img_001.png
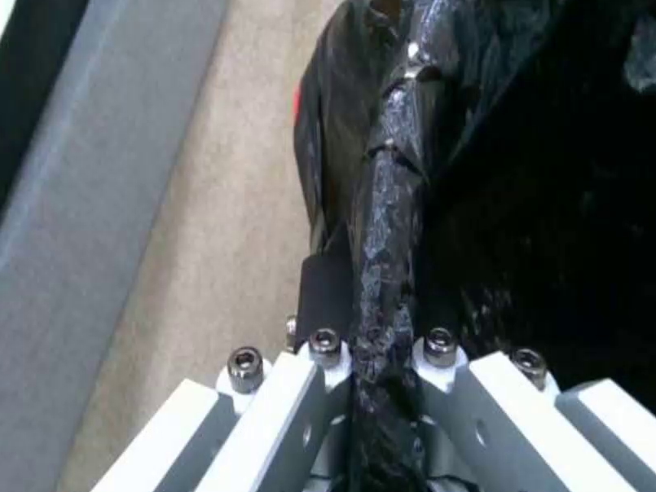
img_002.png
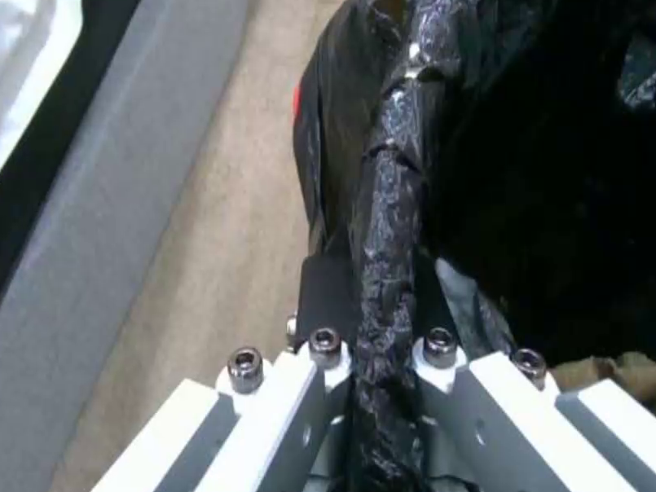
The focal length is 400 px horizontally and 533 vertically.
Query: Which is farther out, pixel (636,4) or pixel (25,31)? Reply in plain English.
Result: Seen from the camera, of pixel (636,4) and pixel (25,31) the further one is pixel (25,31).
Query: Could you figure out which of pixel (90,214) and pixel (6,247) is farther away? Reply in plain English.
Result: As for pixel (90,214) and pixel (6,247), the farther away is pixel (90,214).
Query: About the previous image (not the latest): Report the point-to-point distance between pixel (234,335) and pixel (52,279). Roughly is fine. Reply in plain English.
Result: In the real scene, pixel (234,335) and pixel (52,279) are separated by 19 cm, point to point.
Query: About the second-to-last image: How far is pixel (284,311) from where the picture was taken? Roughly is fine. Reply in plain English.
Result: Measured from the camera, pixel (284,311) is 46 cm away.
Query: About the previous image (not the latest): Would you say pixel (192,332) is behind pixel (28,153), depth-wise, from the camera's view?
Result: Yep.
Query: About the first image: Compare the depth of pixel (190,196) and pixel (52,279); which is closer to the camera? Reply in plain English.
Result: In the depth comparison of pixel (190,196) and pixel (52,279), the closer one is pixel (52,279).
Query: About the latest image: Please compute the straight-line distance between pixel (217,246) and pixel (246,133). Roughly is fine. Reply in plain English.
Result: The segment joining pixel (217,246) and pixel (246,133) has a length of 16 cm.
